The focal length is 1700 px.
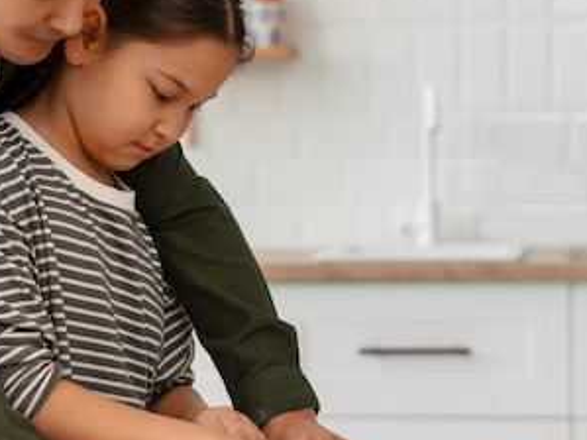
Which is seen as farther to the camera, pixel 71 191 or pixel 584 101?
pixel 584 101

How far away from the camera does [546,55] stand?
4165 millimetres

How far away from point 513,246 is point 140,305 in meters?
2.28

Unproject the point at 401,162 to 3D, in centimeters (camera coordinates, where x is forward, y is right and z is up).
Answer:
(424, 27, 14)

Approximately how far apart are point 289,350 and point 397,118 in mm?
2260

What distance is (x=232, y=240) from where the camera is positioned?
6.67ft

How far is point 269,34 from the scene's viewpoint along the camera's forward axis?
414 cm

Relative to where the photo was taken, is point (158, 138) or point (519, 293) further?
point (519, 293)

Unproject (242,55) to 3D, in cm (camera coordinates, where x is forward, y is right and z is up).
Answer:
(190, -6, 18)

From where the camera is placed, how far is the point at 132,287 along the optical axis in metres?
1.82

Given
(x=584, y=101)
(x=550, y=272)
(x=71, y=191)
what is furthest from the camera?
(x=584, y=101)

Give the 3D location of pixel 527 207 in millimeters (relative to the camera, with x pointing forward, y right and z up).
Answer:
(4191, 574, 31)

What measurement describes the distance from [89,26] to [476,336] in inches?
74.9

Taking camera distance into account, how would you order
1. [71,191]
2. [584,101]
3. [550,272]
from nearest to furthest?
[71,191], [550,272], [584,101]

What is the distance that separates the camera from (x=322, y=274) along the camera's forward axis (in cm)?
356

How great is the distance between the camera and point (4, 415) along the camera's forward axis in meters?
1.51

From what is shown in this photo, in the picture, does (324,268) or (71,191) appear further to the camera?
(324,268)

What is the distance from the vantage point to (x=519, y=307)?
139 inches

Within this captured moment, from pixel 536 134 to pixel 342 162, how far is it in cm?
49

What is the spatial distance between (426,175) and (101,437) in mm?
2596

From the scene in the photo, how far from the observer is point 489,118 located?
4.20 meters

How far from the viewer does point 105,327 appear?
5.73 ft

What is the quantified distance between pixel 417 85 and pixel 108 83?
2474mm
